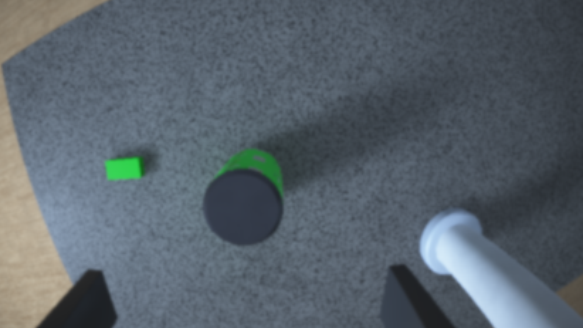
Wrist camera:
Query: How far do you reckon the block @ 125,168 is from the can @ 246,199?
A: 19 cm
B: 9 cm
Result: A
Query: Please report the distance between the lens and the can @ 246,199.
A: 14 cm
B: 8 cm
C: 25 cm
D: 5 cm
Result: C
Query: For this image, determine the depth of the surface at 478,196.
A: 10 cm
B: 20 cm
C: 76 cm
D: 39 cm
Result: D
Query: The surface at 439,14 — depth?
A: 35 cm
B: 65 cm
Result: A
Query: The surface at 239,200 to the surface at 460,104, how far?
A: 15 cm
B: 30 cm
Result: B
Query: Tell me the distance from the viewpoint to the block @ 125,168.
A: 20 cm
B: 35 cm
Result: B
Query: What's the distance to the surface at 460,104 from the camera position?
A: 17 cm
B: 25 cm
C: 37 cm
D: 54 cm
Result: C
Query: How far back from the lens is the surface at 427,9?
A: 16 cm
B: 34 cm
C: 4 cm
D: 8 cm
Result: B
